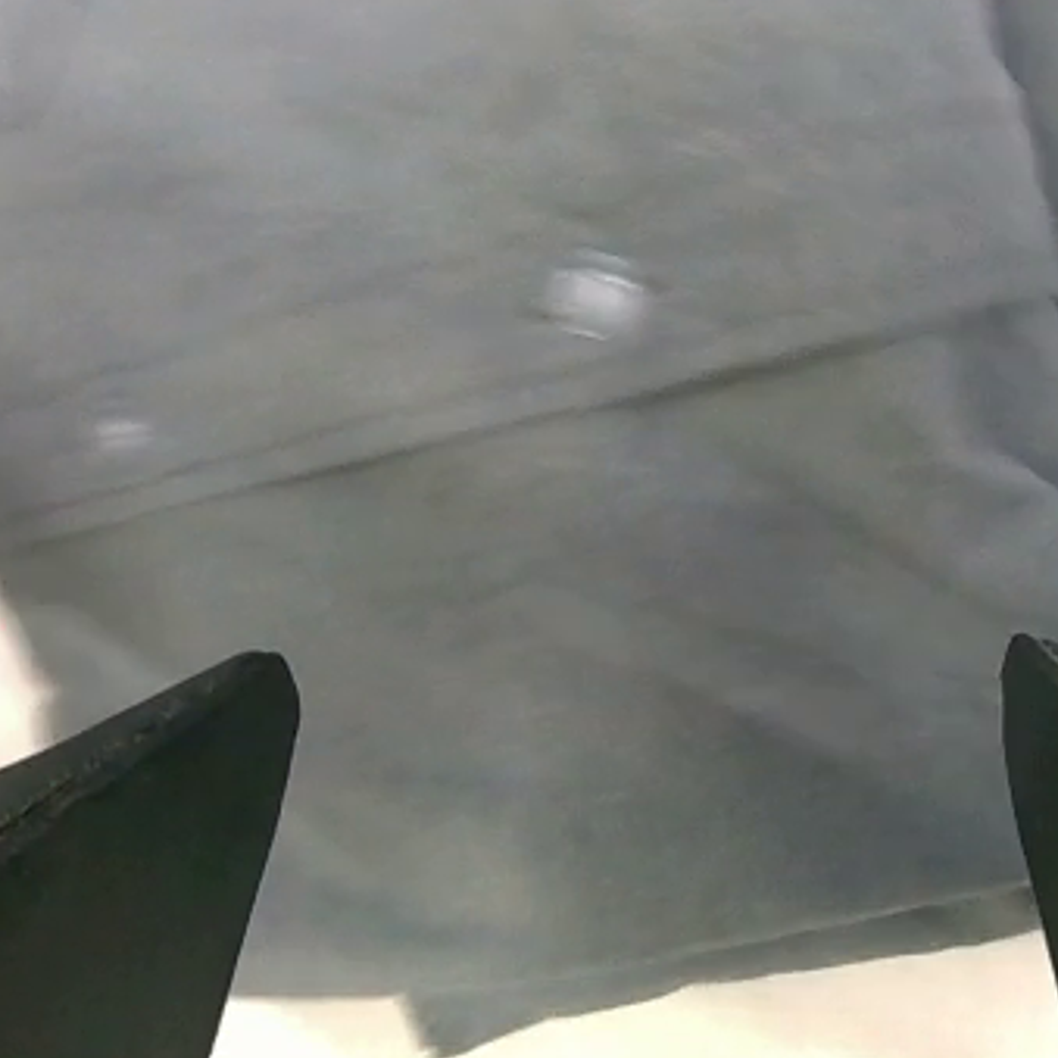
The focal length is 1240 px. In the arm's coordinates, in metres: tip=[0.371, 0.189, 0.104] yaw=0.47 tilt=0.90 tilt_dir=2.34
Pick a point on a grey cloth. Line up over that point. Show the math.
Grey cloth: pixel (578, 254)
Going straight down, the gripper lands at: (779, 619)
Error right in the image ~ -0.035 m
Error up in the image ~ 0.061 m
Image right, in the arm's axes = (cos(yaw), sin(yaw)) = (cos(0.47), sin(0.47)) = (0.892, 0.453)
Image up, in the arm's axes = (-sin(yaw), cos(yaw)) = (-0.453, 0.892)
Move = error right * image right + error up * image up = -0.035 * (0.892, 0.453) + 0.061 * (-0.453, 0.892) = (-0.059, 0.039) m
Goal = tip + move = (0.371, 0.189) + (-0.059, 0.039) = (0.312, 0.228) m
Distance to move = sqrt((-0.059)**2 + 0.039**2) = 0.071 m
Lined up before moving (within 0.02 m)? 0.071 >= 0.02, so no
